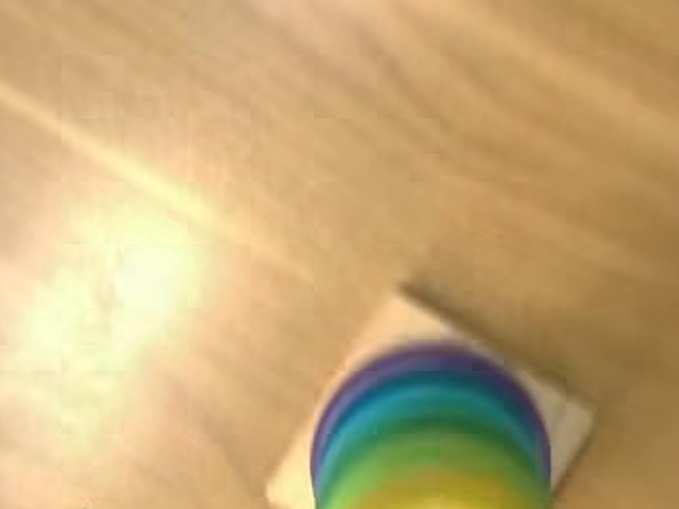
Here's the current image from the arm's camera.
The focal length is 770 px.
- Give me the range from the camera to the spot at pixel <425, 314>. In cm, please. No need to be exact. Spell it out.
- twenty-six centimetres
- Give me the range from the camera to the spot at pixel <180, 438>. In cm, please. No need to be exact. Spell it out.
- twenty-nine centimetres
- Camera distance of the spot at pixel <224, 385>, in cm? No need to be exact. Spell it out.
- twenty-nine centimetres
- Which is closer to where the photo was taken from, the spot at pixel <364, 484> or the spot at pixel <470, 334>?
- the spot at pixel <364, 484>
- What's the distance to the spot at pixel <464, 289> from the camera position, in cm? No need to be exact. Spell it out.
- twenty-seven centimetres
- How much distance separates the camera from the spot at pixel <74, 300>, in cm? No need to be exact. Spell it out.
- twenty-nine centimetres
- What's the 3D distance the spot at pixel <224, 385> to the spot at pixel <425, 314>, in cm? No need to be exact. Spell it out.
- eight centimetres
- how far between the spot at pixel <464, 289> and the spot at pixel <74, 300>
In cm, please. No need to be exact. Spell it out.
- fourteen centimetres
